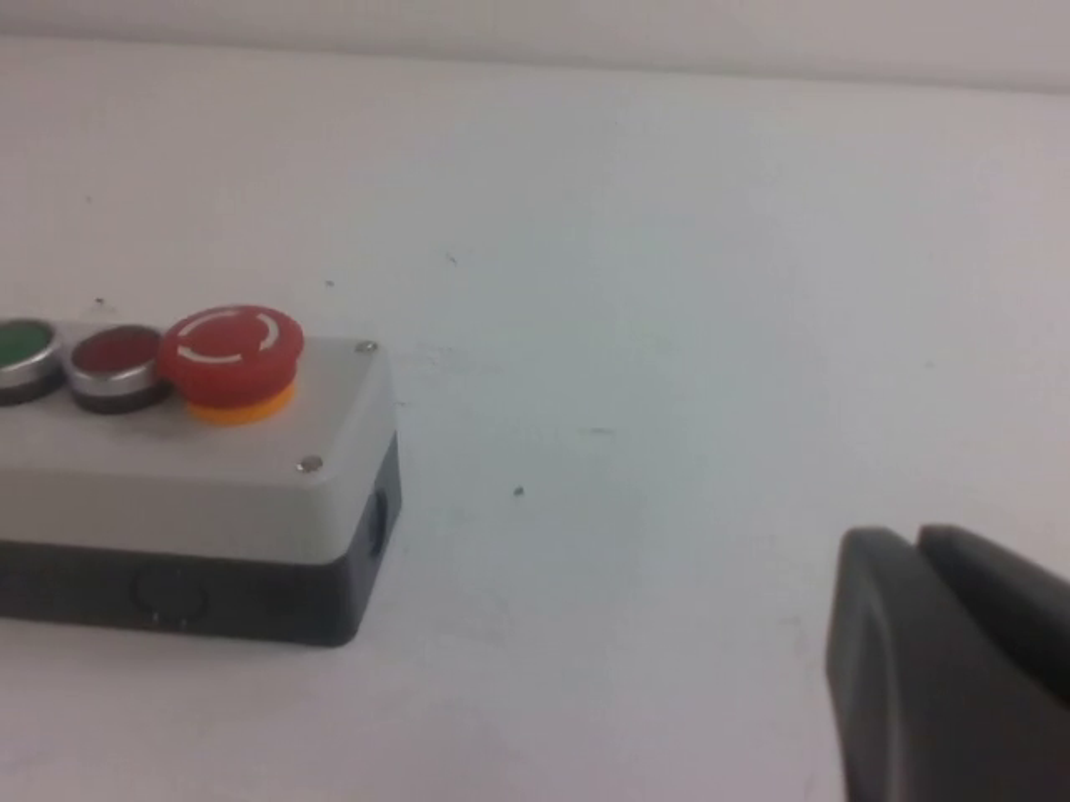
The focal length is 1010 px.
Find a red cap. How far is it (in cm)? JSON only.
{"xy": [228, 358], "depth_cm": 26.7}
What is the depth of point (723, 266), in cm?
48.9
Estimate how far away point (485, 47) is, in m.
0.743
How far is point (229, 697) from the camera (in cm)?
28.4
